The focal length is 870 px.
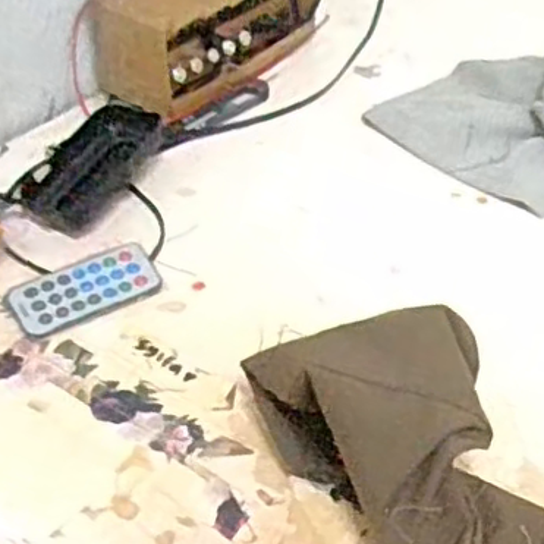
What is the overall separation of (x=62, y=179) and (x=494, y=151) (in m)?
0.296

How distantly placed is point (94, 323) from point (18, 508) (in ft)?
0.405

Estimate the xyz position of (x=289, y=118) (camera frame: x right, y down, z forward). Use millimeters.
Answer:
(14, -113, 661)

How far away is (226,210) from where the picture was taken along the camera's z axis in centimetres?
59.5

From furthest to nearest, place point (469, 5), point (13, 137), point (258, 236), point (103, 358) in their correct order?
point (469, 5)
point (13, 137)
point (258, 236)
point (103, 358)

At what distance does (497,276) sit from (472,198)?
0.076m

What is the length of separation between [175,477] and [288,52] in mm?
396

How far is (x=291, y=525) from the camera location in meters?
0.415

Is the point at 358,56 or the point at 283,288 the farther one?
the point at 358,56

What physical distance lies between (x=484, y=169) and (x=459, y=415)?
0.905ft

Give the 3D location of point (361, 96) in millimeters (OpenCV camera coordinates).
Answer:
(70, -135, 682)

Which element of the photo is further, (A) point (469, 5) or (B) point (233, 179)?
(A) point (469, 5)

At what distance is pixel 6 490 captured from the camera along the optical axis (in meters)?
0.436

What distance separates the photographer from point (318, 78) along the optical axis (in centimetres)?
69.3

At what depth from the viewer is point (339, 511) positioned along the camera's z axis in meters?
0.421

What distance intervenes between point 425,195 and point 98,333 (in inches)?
9.49

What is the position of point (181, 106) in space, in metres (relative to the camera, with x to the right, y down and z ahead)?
(-0.064, -0.118, 0.654)

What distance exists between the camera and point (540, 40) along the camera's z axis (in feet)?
2.524

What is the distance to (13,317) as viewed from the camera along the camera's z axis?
1.686 feet

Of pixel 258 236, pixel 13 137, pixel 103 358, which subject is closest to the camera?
pixel 103 358

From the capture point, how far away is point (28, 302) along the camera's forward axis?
1.697ft

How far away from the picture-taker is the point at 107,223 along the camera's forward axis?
57.7 centimetres

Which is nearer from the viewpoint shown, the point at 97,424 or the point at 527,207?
the point at 97,424
